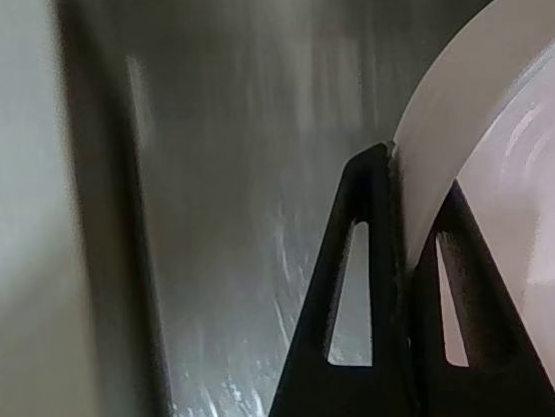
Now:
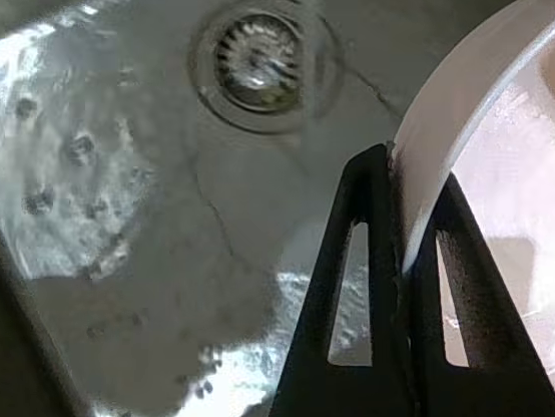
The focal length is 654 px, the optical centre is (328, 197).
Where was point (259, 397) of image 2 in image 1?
out of view
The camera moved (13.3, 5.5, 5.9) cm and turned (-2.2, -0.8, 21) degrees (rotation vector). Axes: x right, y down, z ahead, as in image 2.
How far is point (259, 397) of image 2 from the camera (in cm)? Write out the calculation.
Match in image 1: out of view, so can't triangulate
Estimated depth ~ 45.8 cm
